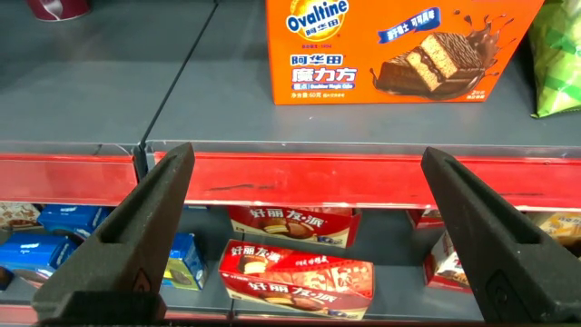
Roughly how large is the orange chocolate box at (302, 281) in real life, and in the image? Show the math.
True span: about 24.5 cm
Edges: (219, 268), (373, 293)
Span in the image = sqrt((373 - 219)^2 + (293 - 268)^2) = 156 px
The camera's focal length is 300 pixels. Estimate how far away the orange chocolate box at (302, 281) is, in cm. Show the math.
Distance = focal length * true span / span in the image = 300 * 24.5 / 156 = 47.1 cm
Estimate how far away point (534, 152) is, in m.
0.208
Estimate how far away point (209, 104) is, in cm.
25.4
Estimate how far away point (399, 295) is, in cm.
54.4
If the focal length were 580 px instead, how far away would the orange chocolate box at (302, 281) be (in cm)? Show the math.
Distance = focal length * true span / span in the image = 580 * 24.5 / 156 = 91.1 cm
